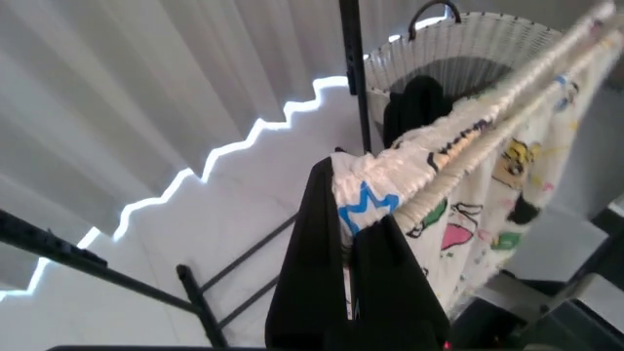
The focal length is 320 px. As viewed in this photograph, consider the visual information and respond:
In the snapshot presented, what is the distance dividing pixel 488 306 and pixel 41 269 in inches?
60.45

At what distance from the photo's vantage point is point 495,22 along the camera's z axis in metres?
0.87

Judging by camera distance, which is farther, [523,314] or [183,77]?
[183,77]

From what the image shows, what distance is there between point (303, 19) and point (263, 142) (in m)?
0.53

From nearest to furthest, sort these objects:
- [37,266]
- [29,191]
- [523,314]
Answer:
1. [523,314]
2. [29,191]
3. [37,266]

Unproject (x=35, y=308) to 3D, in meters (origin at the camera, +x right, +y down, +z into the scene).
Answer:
(-1.002, 0.477, 1.137)

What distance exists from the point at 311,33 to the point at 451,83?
1.962 ft

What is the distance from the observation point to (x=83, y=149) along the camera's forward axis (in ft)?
3.47

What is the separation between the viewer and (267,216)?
3.904ft

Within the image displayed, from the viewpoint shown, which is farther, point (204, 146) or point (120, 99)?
point (204, 146)

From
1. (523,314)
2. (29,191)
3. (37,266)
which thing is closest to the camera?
(523,314)

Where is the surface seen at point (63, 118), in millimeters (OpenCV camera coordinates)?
(-764, -182, 964)

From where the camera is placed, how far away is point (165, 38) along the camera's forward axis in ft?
3.28

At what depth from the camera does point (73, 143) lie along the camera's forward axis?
40.50 inches

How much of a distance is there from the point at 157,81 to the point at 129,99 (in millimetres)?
112

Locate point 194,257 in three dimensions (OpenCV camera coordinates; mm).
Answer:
(-426, 295, 1150)

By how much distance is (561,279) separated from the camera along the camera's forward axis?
0.89m

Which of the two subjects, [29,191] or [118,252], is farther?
[118,252]

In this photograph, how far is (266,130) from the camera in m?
1.44

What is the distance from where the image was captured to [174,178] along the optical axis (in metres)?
1.34

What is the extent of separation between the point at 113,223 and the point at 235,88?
734 millimetres

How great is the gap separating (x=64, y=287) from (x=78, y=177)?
42.4 cm

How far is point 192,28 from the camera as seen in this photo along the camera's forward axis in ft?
3.39
